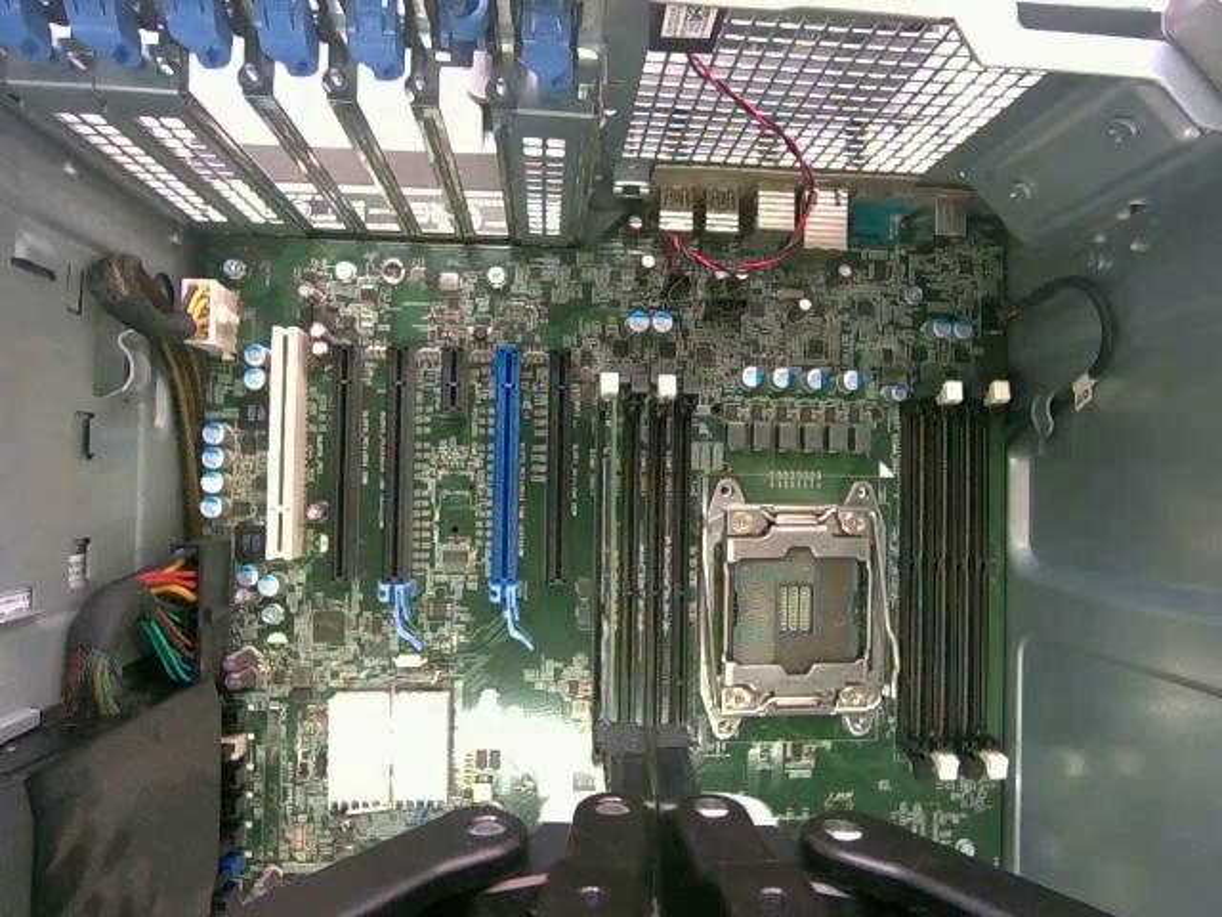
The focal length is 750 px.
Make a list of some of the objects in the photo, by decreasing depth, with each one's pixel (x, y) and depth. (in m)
- silver CPU socket: [795, 608]; 0.303 m
- green motherboard: [470, 490]; 0.295 m
- red and black wire: [676, 245]; 0.294 m
- black cable: [1064, 398]; 0.284 m
- blue plastic clip: [401, 597]; 0.279 m
- blue plastic clip: [231, 866]; 0.278 m
- white cable connector: [216, 308]; 0.269 m
- multicolored cable bundle: [172, 587]; 0.251 m
- multicolored cable bundle: [92, 679]; 0.214 m
- blue plastic clip: [547, 25]; 0.176 m
- blue plastic clip: [375, 33]; 0.175 m

